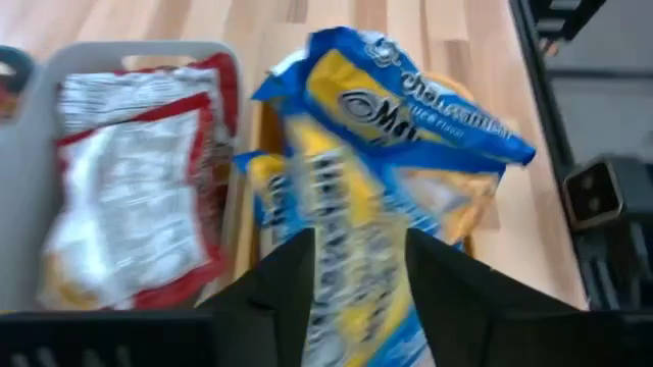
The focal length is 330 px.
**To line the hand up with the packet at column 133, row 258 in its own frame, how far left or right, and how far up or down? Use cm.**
left 12.3 cm; down 4.8 cm

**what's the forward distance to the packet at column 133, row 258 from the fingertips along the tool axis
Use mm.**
66 mm

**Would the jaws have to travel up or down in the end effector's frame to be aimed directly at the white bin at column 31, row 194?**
down

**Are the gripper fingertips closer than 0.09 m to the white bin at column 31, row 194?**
no

